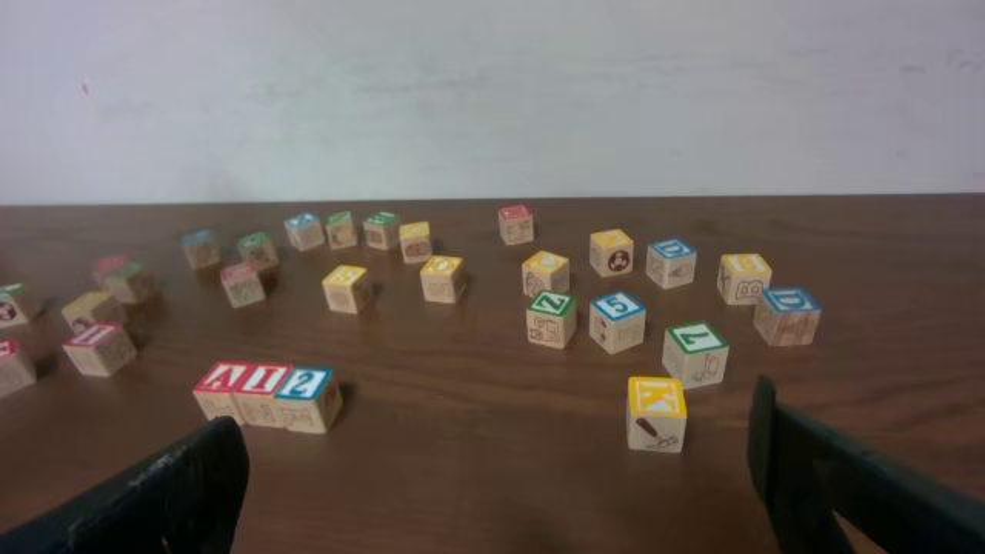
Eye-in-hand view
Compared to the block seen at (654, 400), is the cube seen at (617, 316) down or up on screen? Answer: up
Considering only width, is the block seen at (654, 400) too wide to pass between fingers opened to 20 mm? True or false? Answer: true
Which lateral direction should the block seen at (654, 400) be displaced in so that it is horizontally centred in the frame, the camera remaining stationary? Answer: left
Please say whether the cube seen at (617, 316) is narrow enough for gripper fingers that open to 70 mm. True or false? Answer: true
